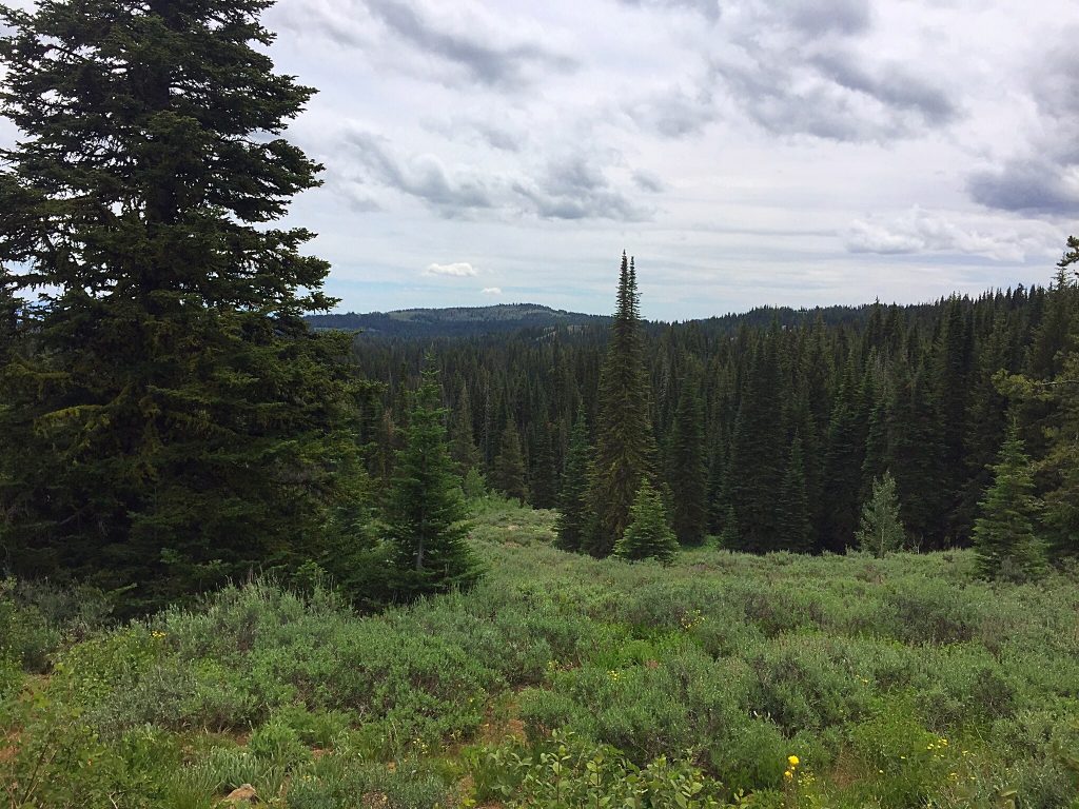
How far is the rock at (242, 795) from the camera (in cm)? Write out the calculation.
Endpoints: (223, 800), (257, 797)
Physical span ≈ 25.2 cm
Apparent span = sqrt((257 - 223)^2 + (800 - 797)^2) = 34 px
Focal length ≈ 590 px
Distance = focal length * physical span / apparent span = 590 * 25.2 / 34 = 437.3 cm
